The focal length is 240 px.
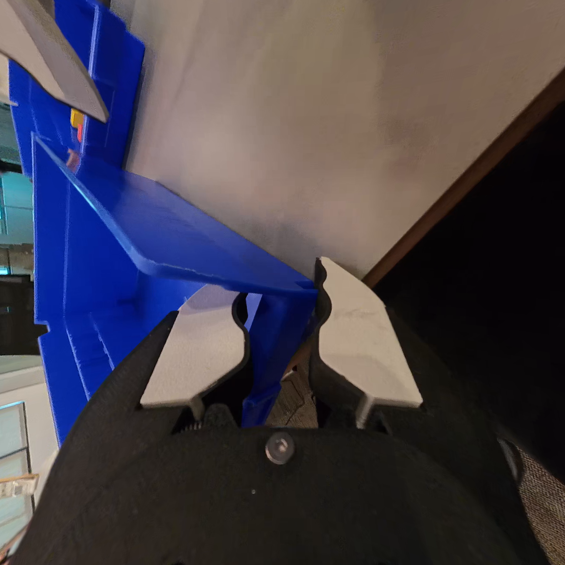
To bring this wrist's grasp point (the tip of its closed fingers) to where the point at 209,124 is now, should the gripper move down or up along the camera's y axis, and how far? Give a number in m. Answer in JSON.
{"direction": "up", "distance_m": 0.131}

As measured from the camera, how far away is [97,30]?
250 millimetres

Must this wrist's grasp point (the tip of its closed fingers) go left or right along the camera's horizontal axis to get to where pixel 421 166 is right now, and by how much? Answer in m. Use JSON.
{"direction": "right", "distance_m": 0.064}

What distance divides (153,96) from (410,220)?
33.5 centimetres

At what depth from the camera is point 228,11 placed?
18.9 cm

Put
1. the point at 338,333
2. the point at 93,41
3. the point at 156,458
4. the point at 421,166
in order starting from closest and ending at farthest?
the point at 156,458, the point at 338,333, the point at 421,166, the point at 93,41

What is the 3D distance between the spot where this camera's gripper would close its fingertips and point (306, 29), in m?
0.144

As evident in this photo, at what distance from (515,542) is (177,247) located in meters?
0.110

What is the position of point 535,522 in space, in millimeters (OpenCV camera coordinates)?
(720, 682, 675)

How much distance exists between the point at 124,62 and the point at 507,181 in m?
0.403

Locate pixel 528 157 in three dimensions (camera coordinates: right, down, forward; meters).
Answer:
(0.099, -0.050, 0.095)

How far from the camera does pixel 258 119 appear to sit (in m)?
0.174

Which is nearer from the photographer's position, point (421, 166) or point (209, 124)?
point (421, 166)

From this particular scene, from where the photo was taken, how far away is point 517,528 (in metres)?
0.042

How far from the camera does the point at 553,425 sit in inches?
6.28

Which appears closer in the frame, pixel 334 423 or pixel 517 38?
pixel 334 423

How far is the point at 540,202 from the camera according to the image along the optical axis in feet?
0.330

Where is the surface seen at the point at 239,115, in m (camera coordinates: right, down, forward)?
(-0.034, -0.132, 0.187)

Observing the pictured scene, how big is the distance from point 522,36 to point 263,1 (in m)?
0.167

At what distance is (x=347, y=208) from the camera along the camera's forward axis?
13.3 cm

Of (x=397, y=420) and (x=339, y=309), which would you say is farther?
(x=339, y=309)

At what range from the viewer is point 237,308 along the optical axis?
95 millimetres

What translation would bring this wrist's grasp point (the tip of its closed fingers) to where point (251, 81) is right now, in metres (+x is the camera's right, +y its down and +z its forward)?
(-0.023, -0.139, 0.034)

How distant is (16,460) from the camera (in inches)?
127.17

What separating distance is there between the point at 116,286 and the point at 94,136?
196 millimetres

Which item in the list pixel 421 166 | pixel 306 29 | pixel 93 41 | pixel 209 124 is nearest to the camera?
pixel 421 166
